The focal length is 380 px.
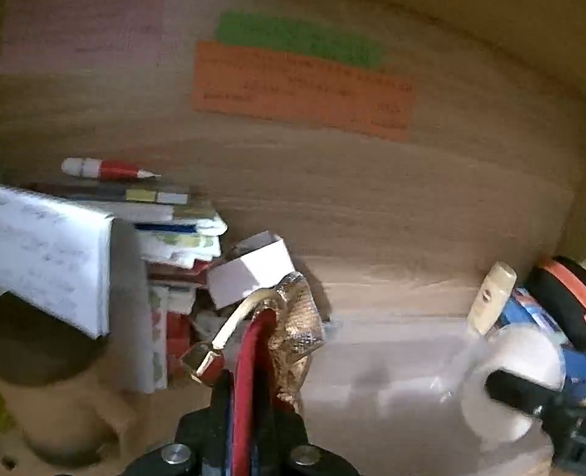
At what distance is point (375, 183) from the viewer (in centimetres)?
37.5

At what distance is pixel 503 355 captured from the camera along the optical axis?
0.202 metres

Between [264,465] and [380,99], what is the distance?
332 mm

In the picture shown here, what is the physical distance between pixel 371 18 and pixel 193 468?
1.153 feet

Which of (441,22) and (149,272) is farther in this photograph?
(441,22)

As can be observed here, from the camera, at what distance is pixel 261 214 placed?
36.3 centimetres

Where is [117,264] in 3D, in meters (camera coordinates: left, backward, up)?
(0.103, -0.206, -0.014)

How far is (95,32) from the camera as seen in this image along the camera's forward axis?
0.814 feet

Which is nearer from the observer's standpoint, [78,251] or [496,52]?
[78,251]

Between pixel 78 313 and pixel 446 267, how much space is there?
16.29 inches

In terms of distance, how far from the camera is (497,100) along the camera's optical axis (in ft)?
1.170

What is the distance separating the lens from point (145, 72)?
27.7 centimetres

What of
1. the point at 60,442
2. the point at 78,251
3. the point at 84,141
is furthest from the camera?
the point at 84,141

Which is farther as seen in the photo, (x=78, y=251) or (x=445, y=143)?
(x=445, y=143)

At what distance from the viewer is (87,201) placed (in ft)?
0.818

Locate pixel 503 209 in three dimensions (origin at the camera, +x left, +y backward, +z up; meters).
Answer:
(-0.269, -0.426, 0.044)

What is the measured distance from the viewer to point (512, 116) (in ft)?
1.208

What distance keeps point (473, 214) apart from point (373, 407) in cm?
25.4

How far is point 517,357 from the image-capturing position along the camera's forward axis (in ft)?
0.655

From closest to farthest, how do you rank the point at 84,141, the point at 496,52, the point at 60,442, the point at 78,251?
the point at 78,251
the point at 60,442
the point at 84,141
the point at 496,52

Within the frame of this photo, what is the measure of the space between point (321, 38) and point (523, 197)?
0.322 meters

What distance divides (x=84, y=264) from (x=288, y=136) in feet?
0.760

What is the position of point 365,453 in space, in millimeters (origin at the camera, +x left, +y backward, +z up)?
(-66, -273, -176)
